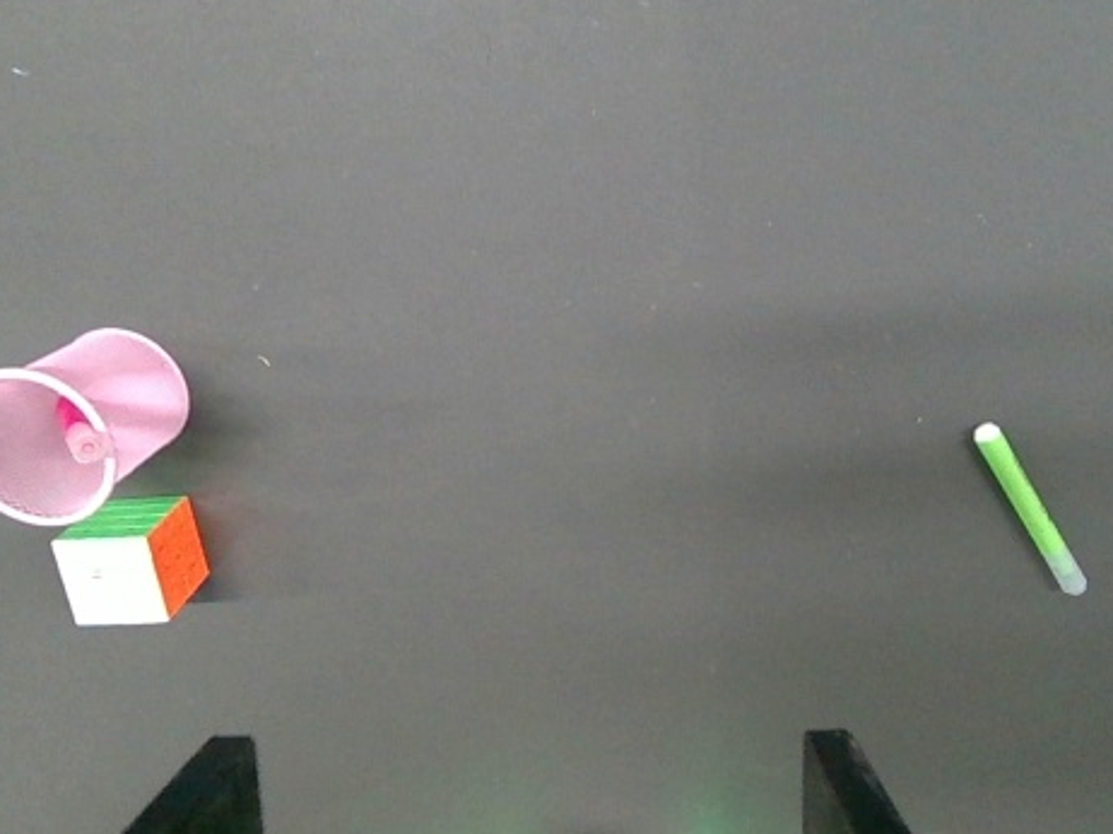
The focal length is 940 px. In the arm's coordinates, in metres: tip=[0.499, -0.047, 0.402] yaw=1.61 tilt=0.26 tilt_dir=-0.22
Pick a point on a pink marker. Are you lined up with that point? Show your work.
Pink marker: pixel (80, 430)
Spot straight below the gripper: (619, 313)
Offset right in the image: about -0.295 m
Offset up in the image: about -0.045 m
Image right, in the arm's axes = (cos(yaw), sin(yaw)) = (cos(1.61), sin(1.61)) = (-0.039, 0.999)
Image up, in the arm's axes = (-sin(yaw), cos(yaw)) = (-0.999, -0.039)
Move = offset right * image right + offset up * image up = -0.295 * (-0.039, 0.999) + (-0.045) * (-0.999, -0.039) = (0.056, -0.293) m
Target = tip + move = (0.499, -0.047) + (0.056, -0.293) = (0.555, -0.340) m
Distance to move = sqrt(0.056^2 + (-0.293)^2) = 0.298 m
Lined up (within 0.02 m)? 0.298 >= 0.02, so no
